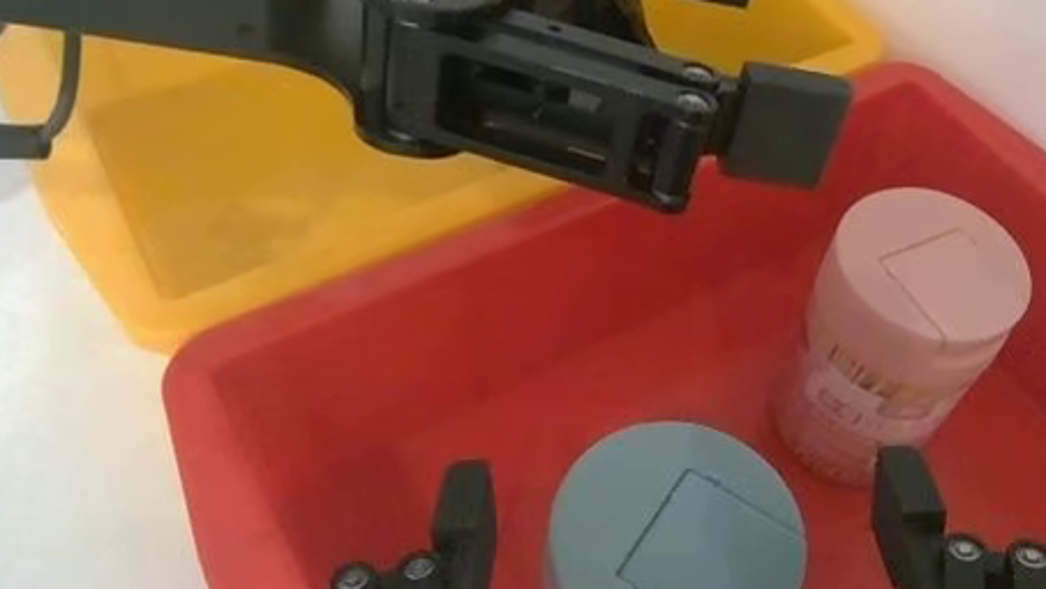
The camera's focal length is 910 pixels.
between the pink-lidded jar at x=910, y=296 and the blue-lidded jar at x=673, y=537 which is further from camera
the pink-lidded jar
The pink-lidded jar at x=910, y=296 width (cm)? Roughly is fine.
5 cm
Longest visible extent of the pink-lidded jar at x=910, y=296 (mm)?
86 mm
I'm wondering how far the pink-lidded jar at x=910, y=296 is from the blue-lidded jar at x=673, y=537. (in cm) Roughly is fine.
9 cm
